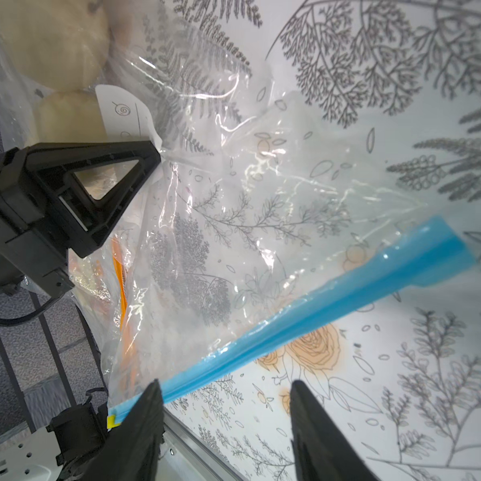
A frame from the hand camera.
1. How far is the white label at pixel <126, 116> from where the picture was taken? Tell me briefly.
About 7.3 in.
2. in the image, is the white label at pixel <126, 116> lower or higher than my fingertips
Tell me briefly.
The white label at pixel <126, 116> is higher in the image.
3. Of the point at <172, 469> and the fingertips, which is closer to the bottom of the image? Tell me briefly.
The point at <172, 469> is nearer the bottom of the image than the fingertips.
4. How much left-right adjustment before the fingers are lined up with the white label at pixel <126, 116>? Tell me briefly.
Approximately 2.7 in left.
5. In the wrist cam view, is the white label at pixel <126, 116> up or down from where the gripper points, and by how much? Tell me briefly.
Looks like 3.1 in up.
